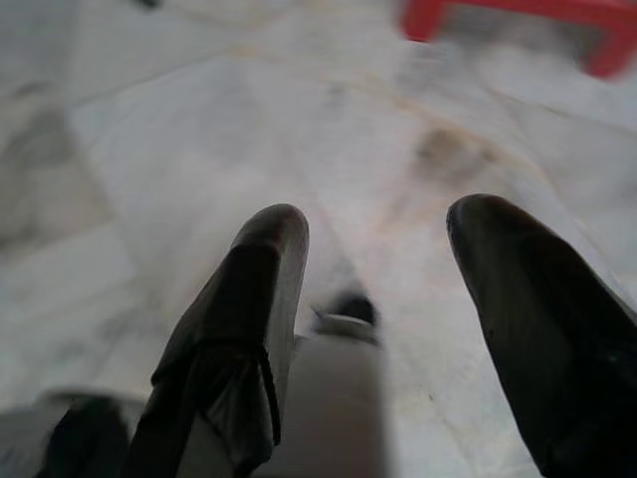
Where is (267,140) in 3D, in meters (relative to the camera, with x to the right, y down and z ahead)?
(-0.090, -0.151, 0.660)

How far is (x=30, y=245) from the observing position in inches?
28.88

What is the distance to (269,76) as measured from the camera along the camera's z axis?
693 millimetres

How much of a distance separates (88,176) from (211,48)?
327 millimetres

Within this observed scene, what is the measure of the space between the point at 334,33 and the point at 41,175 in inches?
23.70

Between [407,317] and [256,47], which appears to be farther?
[256,47]

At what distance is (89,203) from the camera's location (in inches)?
28.55

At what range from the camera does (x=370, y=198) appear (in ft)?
2.006

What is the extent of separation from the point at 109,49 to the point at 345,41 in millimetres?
451

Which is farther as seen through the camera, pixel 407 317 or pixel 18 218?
pixel 18 218

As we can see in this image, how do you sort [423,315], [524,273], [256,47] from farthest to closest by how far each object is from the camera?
1. [256,47]
2. [423,315]
3. [524,273]

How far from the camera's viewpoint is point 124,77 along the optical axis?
74.9 centimetres

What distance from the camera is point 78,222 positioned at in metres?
0.723

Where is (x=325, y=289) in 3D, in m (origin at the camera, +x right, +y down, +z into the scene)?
(0.006, 0.084, 0.602)

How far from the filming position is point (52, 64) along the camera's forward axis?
2.531ft

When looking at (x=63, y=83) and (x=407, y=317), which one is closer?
(x=407, y=317)

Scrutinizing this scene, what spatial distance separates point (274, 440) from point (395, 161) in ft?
1.866

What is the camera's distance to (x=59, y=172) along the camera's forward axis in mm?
747

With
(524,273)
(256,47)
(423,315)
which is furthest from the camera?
(256,47)

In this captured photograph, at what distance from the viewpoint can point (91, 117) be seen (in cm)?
75.2

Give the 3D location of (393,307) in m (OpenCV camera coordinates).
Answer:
(0.104, 0.107, 0.584)

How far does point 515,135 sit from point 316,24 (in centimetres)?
38.2

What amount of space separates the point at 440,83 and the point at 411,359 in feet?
1.389
